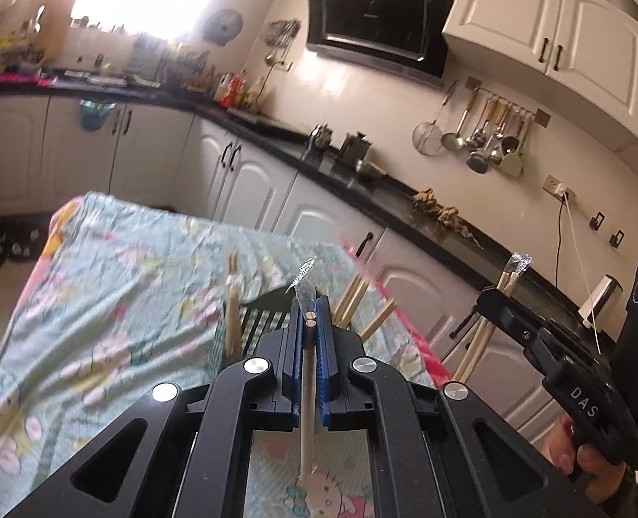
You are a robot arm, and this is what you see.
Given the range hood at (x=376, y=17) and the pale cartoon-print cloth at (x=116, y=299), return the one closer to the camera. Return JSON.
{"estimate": "pale cartoon-print cloth"}
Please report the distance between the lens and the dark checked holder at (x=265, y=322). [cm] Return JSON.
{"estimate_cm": 35.2}
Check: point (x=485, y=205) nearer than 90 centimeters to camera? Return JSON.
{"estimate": false}
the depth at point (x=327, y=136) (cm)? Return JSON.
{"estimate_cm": 130.9}
